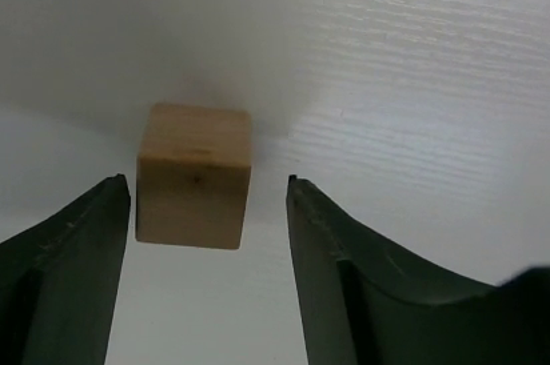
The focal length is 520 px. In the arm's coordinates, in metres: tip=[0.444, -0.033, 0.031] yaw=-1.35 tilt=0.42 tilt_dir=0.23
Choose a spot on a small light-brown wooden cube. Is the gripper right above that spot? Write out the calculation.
Small light-brown wooden cube: pixel (192, 175)
Where the gripper would land: (205, 186)
Error right in the picture ~ -0.002 m
Error up in the picture ~ 0.013 m
Picture right, in the arm's axes = (cos(yaw), sin(yaw)) = (cos(-1.35), sin(-1.35)) = (0.219, -0.976)
Picture up, in the arm's axes = (-sin(yaw), cos(yaw)) = (0.976, 0.219)
Move = error right * picture right + error up * picture up = -0.002 * (0.219, -0.976) + 0.013 * (0.976, 0.219) = (0.012, 0.005) m
Target = tip + move = (0.444, -0.033) + (0.012, 0.005) = (0.456, -0.028) m
Distance to move = sqrt(0.012**2 + 0.005**2) = 0.013 m
Lined up (within 0.02 m)? 0.013 < 0.02, so yes
